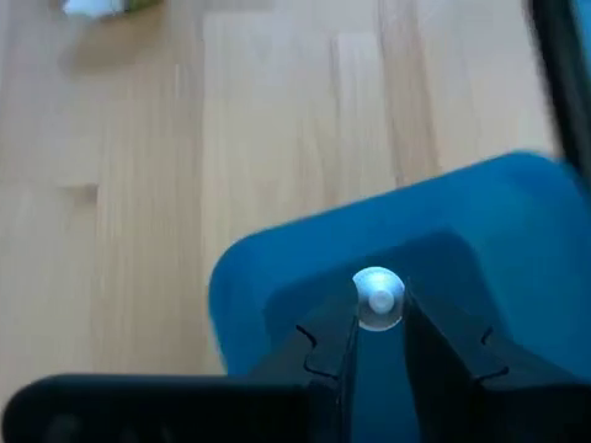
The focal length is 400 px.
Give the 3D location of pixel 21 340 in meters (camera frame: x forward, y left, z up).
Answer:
(0.180, 0.117, -0.051)

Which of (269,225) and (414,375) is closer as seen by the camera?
(414,375)

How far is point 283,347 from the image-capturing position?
2.66 inches

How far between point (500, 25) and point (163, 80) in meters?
0.192

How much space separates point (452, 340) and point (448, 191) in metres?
0.092

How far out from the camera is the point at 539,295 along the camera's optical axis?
0.153 meters

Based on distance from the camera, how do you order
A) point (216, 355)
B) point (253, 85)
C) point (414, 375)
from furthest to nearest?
point (253, 85)
point (216, 355)
point (414, 375)

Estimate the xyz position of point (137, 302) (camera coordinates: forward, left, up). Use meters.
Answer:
(0.186, 0.071, -0.037)

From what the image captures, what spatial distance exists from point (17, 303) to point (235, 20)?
0.171 meters

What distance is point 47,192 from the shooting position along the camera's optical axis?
0.191 m

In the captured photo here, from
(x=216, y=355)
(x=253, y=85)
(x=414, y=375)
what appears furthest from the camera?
(x=253, y=85)

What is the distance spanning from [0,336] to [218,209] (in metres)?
0.106

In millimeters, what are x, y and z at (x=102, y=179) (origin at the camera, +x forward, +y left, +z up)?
(195, 90, 20)

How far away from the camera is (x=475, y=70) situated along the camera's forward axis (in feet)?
0.709

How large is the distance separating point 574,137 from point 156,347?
243 mm

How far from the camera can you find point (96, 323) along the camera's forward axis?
18.3cm

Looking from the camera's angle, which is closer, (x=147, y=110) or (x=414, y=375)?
(x=414, y=375)

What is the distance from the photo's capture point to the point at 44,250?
0.612 feet

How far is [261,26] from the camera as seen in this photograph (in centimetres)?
21.5

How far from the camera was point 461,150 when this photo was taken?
0.207 metres

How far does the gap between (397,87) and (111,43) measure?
14.8 centimetres

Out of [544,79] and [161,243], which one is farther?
[544,79]

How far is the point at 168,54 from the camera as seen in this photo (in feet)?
0.687
